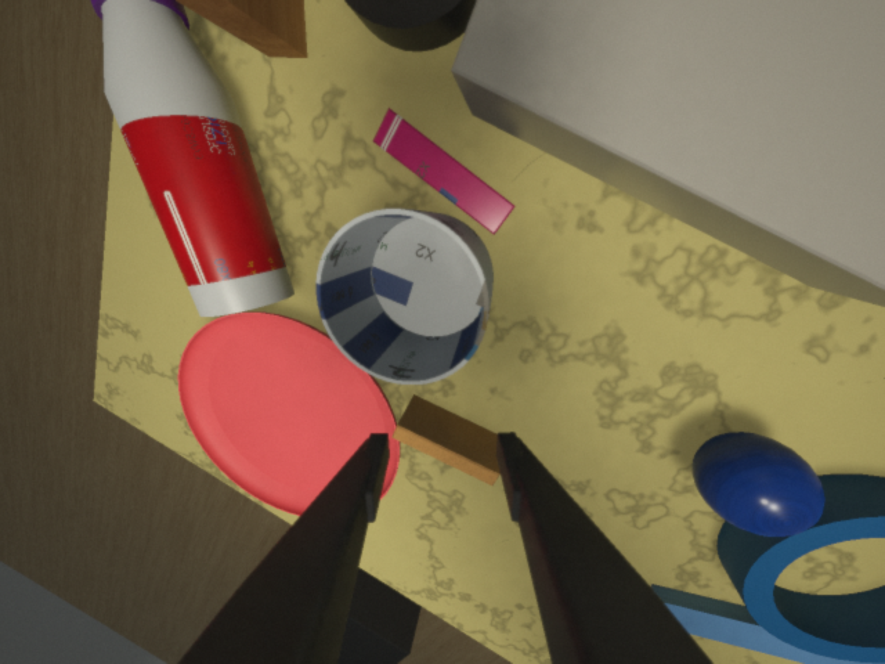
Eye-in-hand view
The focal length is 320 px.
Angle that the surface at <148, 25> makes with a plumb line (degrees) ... 40
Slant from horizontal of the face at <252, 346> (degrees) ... 0
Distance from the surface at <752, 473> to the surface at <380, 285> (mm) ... 183
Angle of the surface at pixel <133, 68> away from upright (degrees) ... 63
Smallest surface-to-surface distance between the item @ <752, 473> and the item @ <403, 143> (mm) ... 140
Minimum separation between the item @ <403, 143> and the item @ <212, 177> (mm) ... 61
